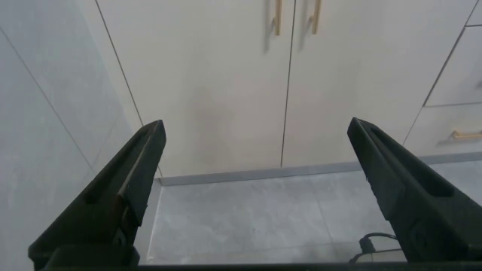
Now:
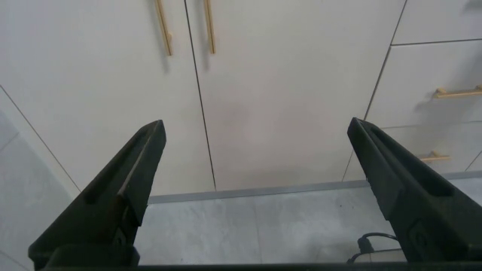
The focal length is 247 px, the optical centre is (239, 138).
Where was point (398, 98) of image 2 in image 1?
[461, 77]
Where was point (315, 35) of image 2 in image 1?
[403, 18]
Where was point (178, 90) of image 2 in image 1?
[276, 69]
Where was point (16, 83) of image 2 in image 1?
[139, 61]
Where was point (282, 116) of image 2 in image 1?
[358, 94]
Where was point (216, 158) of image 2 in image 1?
[291, 134]
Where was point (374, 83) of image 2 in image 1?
[443, 63]
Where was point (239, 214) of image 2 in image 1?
[299, 190]
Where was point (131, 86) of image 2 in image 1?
[236, 65]
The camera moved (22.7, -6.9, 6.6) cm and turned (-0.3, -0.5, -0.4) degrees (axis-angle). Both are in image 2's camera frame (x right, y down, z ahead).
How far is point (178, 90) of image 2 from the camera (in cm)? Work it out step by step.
Same point in image 1: (276, 69)
Lens distortion: small
Without the rotation = (276, 69) rotated by (0.3, 0.5, 0.4) degrees = (279, 68)
Disparity in x = 279 - 178 = 101 px
Pixels from centre = 279 - 239 = 40 px
Depth = (focal length * move right - pixels from centre * move ahead) / disparity = (247 * 22.7 - 40 * 6.6) / 101 = (5606.9 - 264) / 101 = 5342.9 / 101 = 52.9 cm
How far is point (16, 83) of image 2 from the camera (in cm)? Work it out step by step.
Same point in image 1: (139, 61)
Lens distortion: small
Without the rotation = (139, 61) rotated by (0.3, 0.5, 0.4) degrees = (142, 59)
Disparity in x = 142 - 16 = 126 px
Pixels from centre = 142 - 239 = -97 px
Depth = (focal length * move right - pixels from centre * move ahead) / disparity = (247 * 22.7 - (-97) * 6.6) / 126 = (5606.9 - (-640.2)) / 126 = 6247.1 / 126 = 49.6 cm
